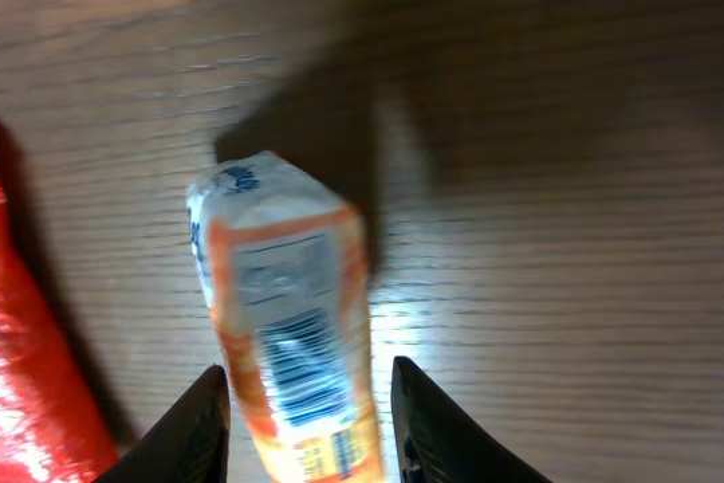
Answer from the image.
The z-distance from the camera to the small orange packet at pixel <283, 309> is 8.4 centimetres.
In its own frame, the gripper should go toward the small orange packet at pixel <283, 309> by 0.3 centimetres to the left and 2.4 centimetres up.
